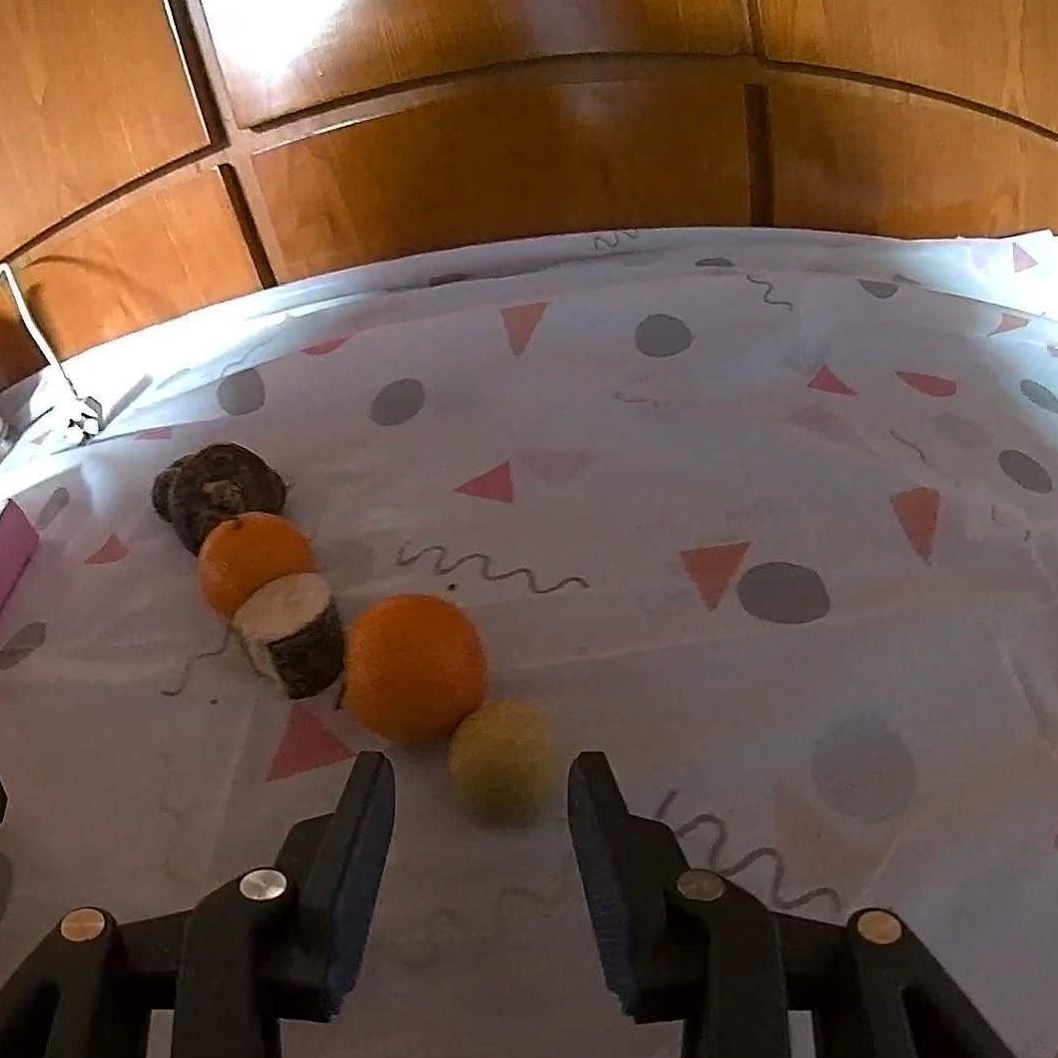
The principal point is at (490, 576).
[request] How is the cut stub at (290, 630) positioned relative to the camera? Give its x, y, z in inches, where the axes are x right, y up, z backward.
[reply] (-2.1, -0.3, -6.6)
